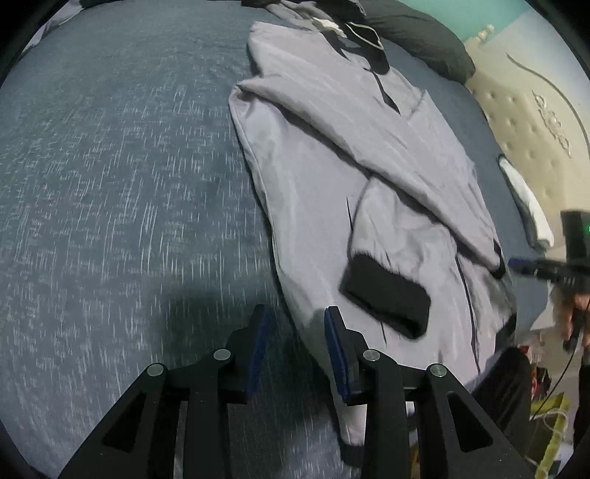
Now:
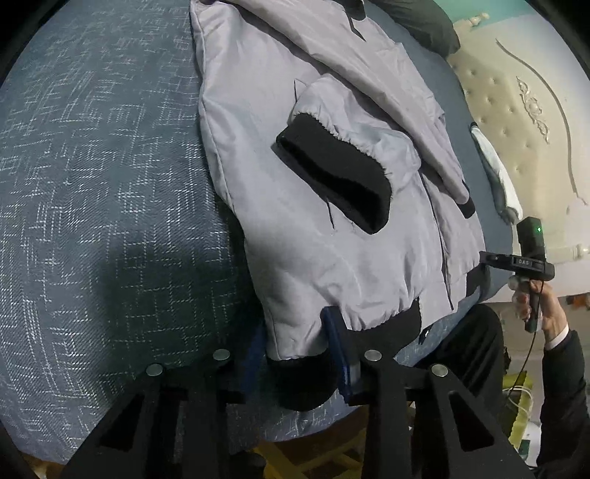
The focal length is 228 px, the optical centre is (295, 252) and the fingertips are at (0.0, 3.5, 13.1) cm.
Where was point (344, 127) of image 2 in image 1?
[393, 249]
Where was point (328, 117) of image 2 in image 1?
[381, 249]
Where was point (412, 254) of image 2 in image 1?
[445, 347]
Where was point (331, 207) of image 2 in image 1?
[384, 326]
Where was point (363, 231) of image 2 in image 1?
[408, 338]
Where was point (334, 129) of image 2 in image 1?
[387, 261]
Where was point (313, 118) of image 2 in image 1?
[370, 257]
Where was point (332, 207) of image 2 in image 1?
[384, 326]
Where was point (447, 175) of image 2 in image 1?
[481, 254]
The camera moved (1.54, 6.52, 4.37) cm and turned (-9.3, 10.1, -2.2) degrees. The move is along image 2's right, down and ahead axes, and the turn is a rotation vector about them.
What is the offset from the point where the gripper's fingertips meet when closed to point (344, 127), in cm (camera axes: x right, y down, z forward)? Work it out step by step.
Same point in image 1: (393, 249)
Lens distortion: too large to triangulate
Depth ≈ 15.4 cm
Right of the camera ≈ 3.7 cm
Down from the camera ≈ -9.7 cm
Offset = (right, down, depth) - fingertips = (3.7, -9.7, 15.4) - (0.0, 3.5, 13.1) = (3.7, -13.2, 2.3) cm
Between the fingers? no
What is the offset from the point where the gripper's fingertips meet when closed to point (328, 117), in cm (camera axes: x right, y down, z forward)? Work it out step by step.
Same point in image 1: (381, 249)
Lens distortion: too large to triangulate
Depth ≈ 14.5 cm
Right of the camera ≈ 2.4 cm
Down from the camera ≈ -9.9 cm
Offset = (right, down, depth) - fingertips = (2.4, -9.9, 14.5) - (0.0, 3.5, 13.1) = (2.4, -13.4, 1.4) cm
Between the fingers? no
